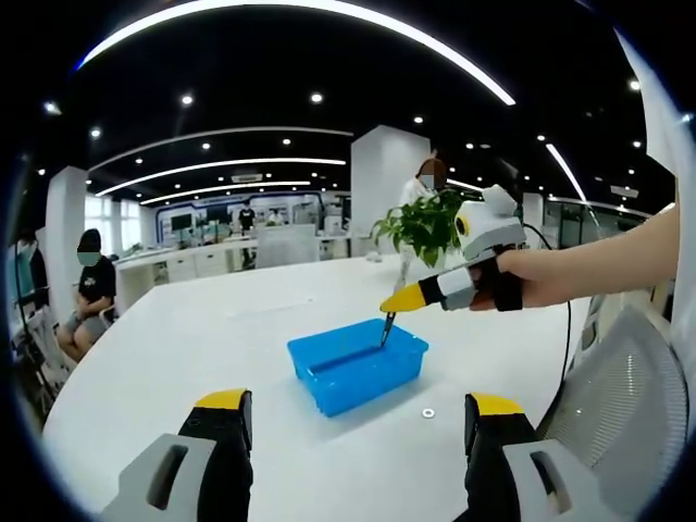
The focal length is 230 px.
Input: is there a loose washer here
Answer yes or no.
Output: yes
